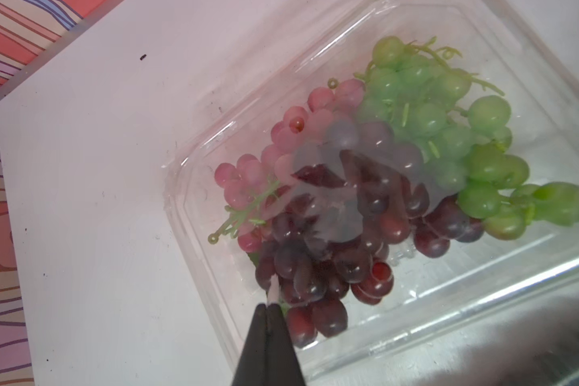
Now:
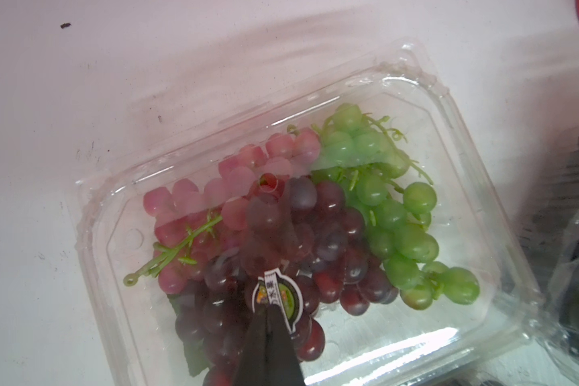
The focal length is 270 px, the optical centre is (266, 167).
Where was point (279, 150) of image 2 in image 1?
[320, 103]
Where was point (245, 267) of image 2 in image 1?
[299, 213]
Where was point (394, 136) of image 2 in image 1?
[446, 55]
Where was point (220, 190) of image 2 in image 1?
[273, 154]
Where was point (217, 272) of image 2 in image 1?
[282, 227]
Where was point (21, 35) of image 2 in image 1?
[117, 75]
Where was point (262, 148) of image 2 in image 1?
[304, 107]
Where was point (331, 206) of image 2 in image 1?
[378, 143]
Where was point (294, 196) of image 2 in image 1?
[337, 139]
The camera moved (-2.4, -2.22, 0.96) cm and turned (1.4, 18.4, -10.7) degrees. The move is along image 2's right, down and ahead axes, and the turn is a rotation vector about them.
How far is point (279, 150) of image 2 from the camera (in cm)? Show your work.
Match in image 1: (320, 103)
Lens distortion: small
Corrected for the turn = (320, 103) rotated by (-1.4, -18.4, 10.7) degrees = (243, 114)
Parallax in x = 243 − 279 = -36 px
Pixels from centre = 243 − 266 = -23 px
Depth = (focal length × move right − pixels from centre × move ahead) / parallax = (270 × (-2.4) − (-23) × 0.96) / (-36) = (-648 − (-22.08)) / (-36) = -625.92 / (-36) = 17.4 cm
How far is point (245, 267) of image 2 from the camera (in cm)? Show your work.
Match in image 1: (299, 213)
Lens distortion: small, but non-square pixels can throw off triangulation
Estimated depth ≈ 13.9 cm
